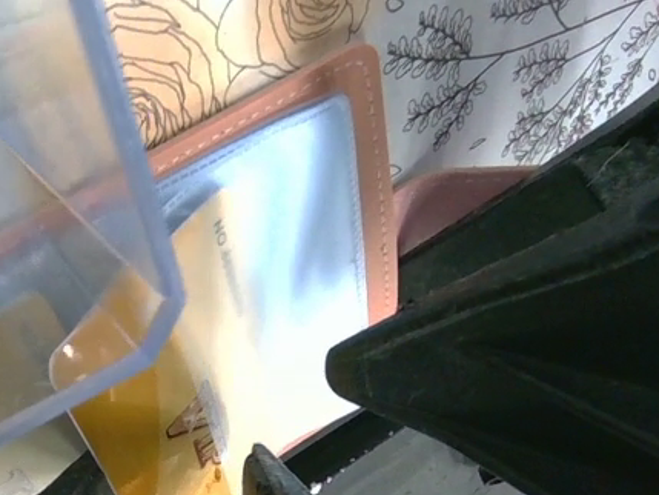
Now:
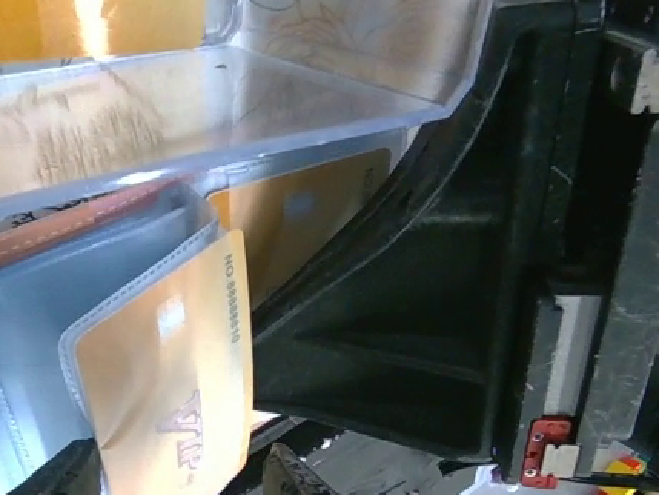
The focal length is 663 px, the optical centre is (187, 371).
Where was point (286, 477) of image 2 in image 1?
on the gripper
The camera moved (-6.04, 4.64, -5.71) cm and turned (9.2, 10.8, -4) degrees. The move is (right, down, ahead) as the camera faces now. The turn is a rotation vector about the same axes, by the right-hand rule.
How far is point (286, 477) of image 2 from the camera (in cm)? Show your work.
Same point in image 1: it moves with the camera, so can't triangulate
Depth ≈ 11.9 cm
